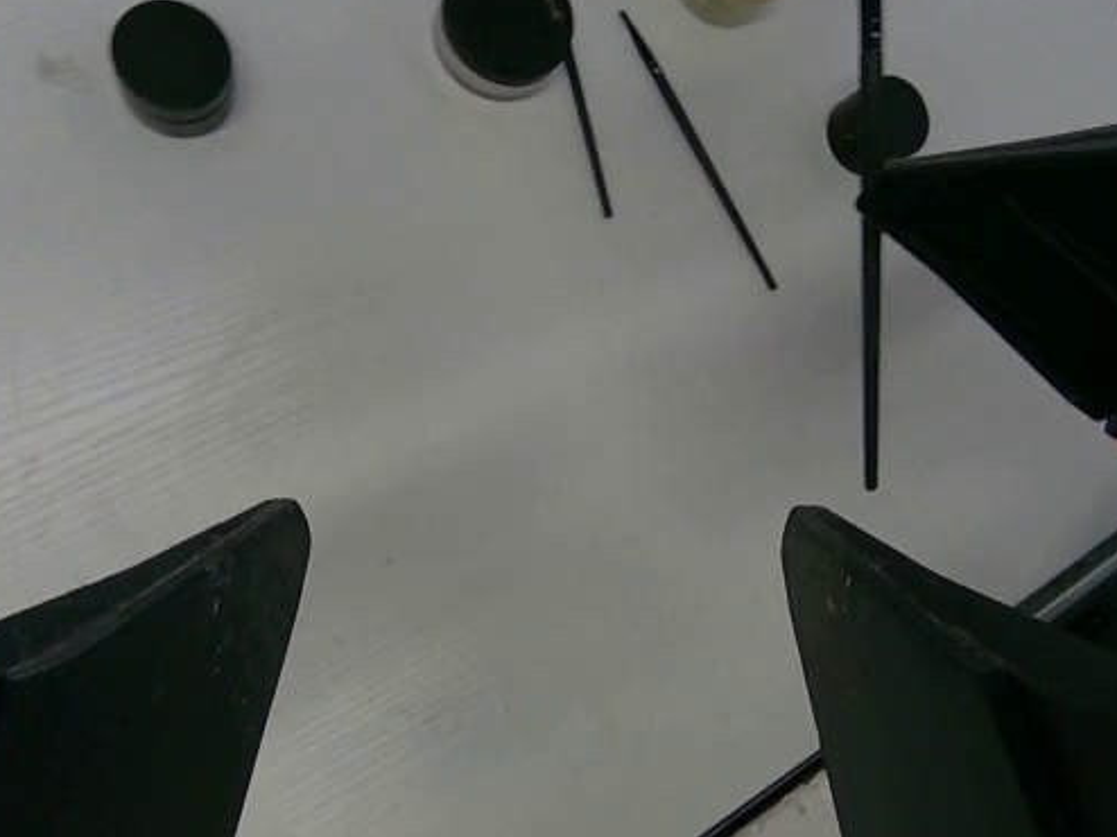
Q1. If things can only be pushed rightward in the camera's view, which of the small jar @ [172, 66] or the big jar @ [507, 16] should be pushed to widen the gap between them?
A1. the big jar

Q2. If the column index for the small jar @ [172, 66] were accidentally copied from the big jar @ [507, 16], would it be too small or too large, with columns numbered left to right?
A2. too large

